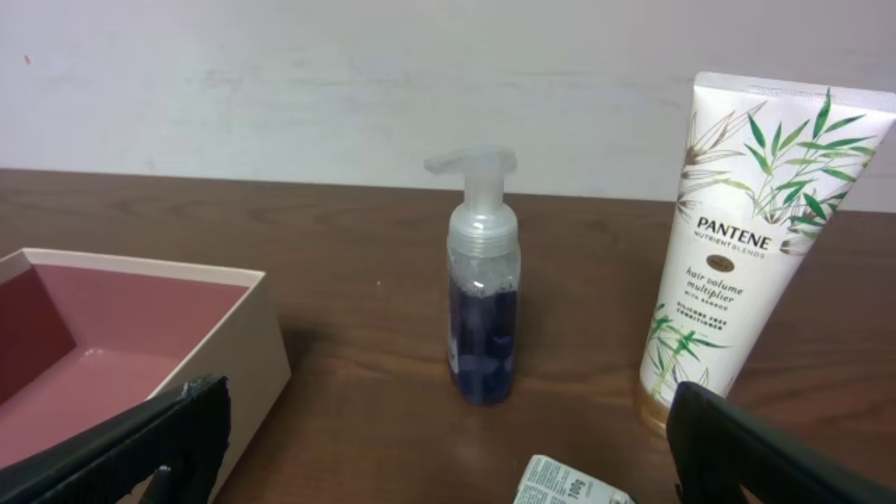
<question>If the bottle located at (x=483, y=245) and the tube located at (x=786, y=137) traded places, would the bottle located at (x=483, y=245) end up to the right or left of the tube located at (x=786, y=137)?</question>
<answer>Right</answer>
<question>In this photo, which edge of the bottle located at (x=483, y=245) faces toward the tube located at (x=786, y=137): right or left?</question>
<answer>Right</answer>
